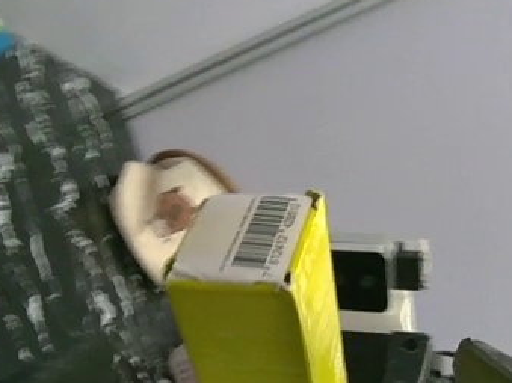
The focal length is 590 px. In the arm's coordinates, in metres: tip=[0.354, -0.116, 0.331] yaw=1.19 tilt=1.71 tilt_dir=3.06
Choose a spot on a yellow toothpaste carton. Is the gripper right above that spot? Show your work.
Yellow toothpaste carton: pixel (249, 273)
Going straight down, the gripper lands at: (286, 348)
Gap right in the image: about -0.023 m
Gap up in the image: about -0.001 m
Image right, in the arm's axes = (cos(yaw), sin(yaw)) = (cos(1.19), sin(1.19)) = (0.372, 0.928)
Image up, in the arm's axes = (-sin(yaw), cos(yaw)) = (-0.928, 0.372)
Move = gap right * image right + gap up * image up = -0.023 * (0.372, 0.928) + (-0.001) * (-0.928, 0.372) = (-0.008, -0.022) m
Goal = tip + move = (0.354, -0.116) + (-0.008, -0.022) = (0.346, -0.138) m
Distance to move = sqrt((-0.008)^2 + (-0.022)^2) = 0.023 m
Lined up (within 0.02 m)? 0.023 >= 0.02, so no
